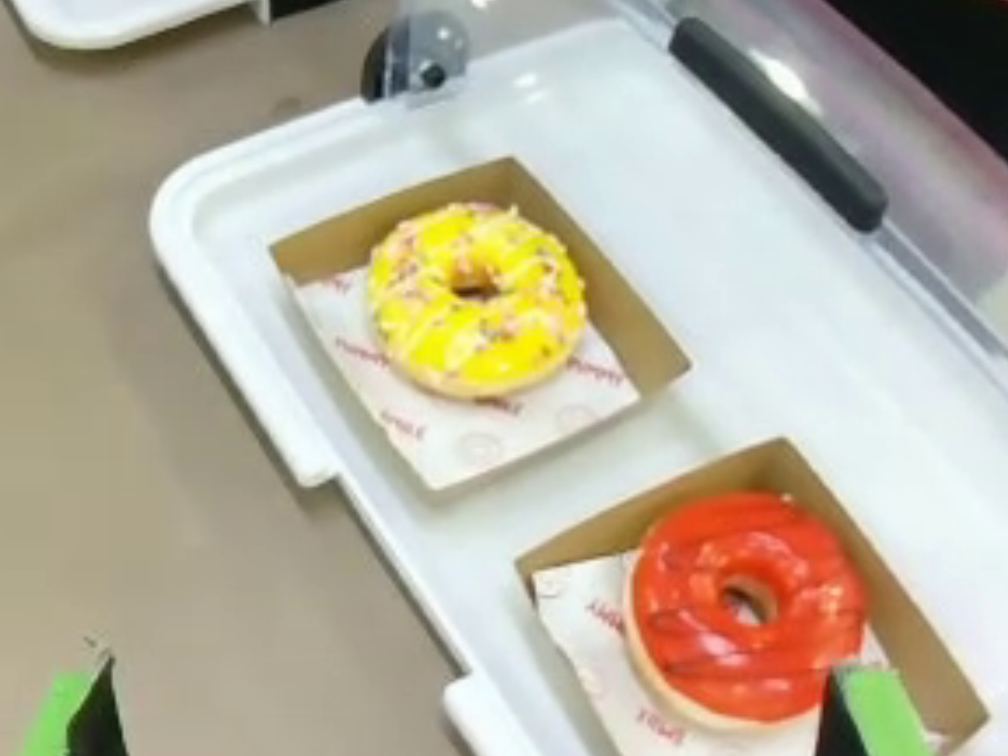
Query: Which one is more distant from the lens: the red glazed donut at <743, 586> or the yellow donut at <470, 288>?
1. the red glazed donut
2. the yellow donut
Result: 2
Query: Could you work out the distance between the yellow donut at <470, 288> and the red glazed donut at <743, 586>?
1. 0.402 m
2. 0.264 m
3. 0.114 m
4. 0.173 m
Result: 4
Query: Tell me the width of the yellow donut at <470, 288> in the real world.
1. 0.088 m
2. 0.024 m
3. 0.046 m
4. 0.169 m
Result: 1
